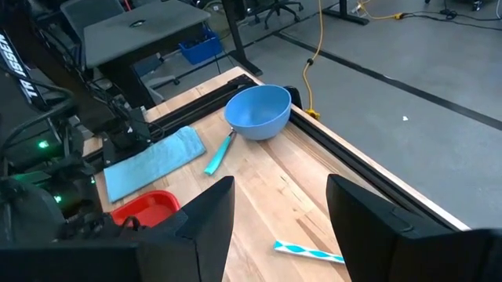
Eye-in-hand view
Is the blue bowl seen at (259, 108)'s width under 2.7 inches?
nope
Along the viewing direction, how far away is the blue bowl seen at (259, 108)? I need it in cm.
62.6 centimeters
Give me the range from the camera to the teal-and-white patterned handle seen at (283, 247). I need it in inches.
15.1 inches
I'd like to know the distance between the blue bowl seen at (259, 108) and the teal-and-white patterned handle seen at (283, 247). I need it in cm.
34.2 centimeters
